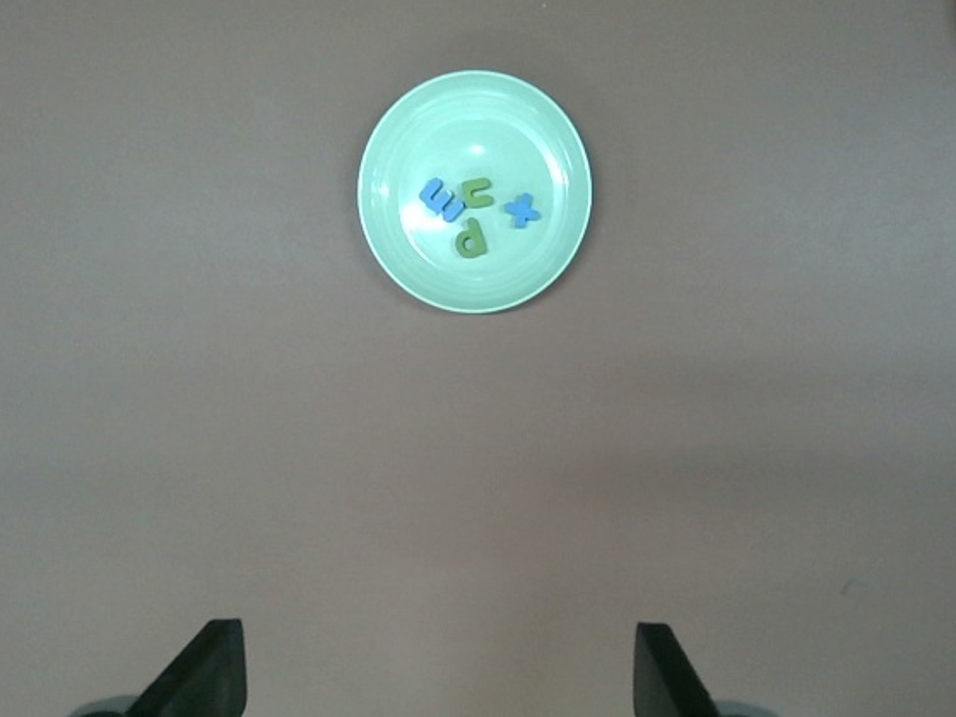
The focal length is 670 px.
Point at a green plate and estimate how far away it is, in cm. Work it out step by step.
Pixel: (478, 129)
Edge pixels: (474, 71), (474, 312)
Size in pixels = 312 - 71 = 241 px
Real size ≈ 20.0 cm
Depth = focal length · real size / size in pixels = 670 · 20.0 / 241 = 55.6 cm
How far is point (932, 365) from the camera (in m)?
0.596
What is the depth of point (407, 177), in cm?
58.3
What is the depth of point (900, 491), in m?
0.617
